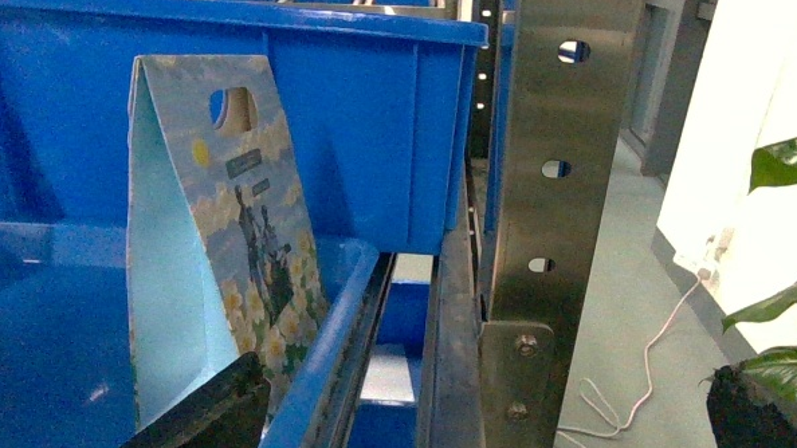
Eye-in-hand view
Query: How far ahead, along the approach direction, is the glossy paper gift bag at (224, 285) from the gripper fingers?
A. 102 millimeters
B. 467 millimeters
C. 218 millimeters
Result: A
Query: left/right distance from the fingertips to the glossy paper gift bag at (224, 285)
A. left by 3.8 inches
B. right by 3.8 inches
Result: A
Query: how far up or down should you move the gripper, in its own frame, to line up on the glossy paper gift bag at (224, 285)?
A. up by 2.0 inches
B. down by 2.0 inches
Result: B
